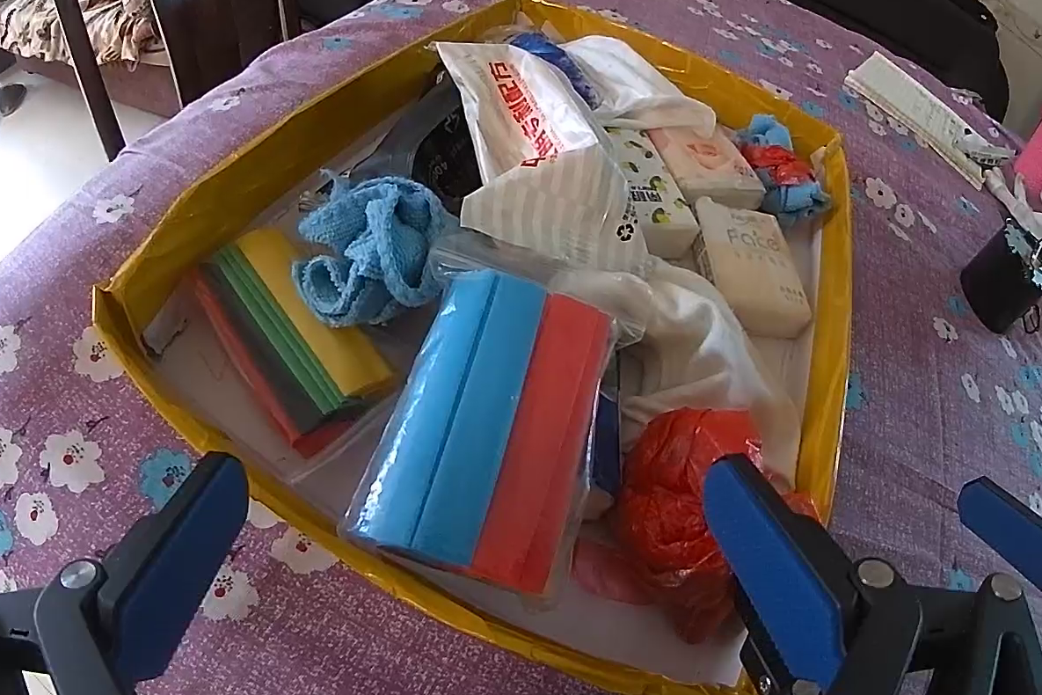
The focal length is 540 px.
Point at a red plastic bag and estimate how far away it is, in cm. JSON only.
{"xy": [674, 499], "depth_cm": 13.5}
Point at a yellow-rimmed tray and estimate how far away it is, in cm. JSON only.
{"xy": [836, 288], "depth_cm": 19.1}
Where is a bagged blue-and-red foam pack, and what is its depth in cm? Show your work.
Location: (489, 420)
Endpoints: (401, 395), (582, 465)
Span in the image = sqrt((582 - 401)^2 + (465 - 395)^2) = 194 px
Real span: about 4.8 cm
Depth = focal length * real span / span in the image = 540 * 4.8 / 194 = 13.4 cm
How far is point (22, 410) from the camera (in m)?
0.140
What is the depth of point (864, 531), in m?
0.158
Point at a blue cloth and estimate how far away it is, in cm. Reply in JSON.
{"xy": [375, 244], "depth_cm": 16.0}
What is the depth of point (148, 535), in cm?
7.1
